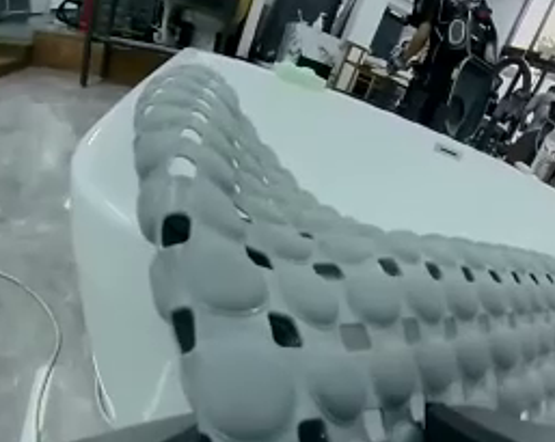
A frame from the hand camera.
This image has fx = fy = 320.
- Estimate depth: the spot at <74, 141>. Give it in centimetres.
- The depth is 138.6 centimetres.
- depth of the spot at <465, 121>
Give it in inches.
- 63.2 inches or so.
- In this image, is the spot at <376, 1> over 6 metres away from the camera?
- No
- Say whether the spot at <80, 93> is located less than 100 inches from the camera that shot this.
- Yes
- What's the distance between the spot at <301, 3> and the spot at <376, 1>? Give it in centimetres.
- Around 64.6 centimetres.
